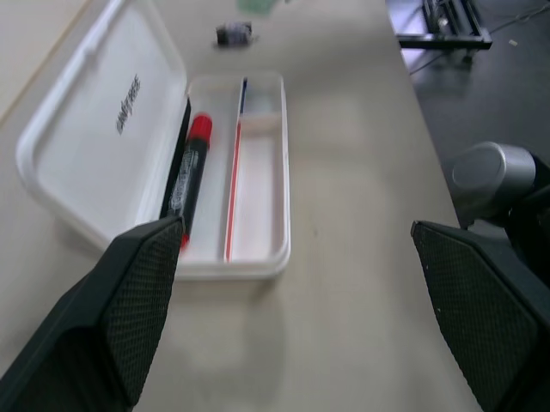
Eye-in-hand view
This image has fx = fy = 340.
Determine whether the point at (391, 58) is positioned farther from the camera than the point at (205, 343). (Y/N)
Y.
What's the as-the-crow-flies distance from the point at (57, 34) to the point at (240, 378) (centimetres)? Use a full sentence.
The point at (57, 34) and the point at (240, 378) are 42.0cm apart.
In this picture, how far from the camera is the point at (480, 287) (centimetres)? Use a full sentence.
The camera is separated from the point at (480, 287) by 7.0cm.
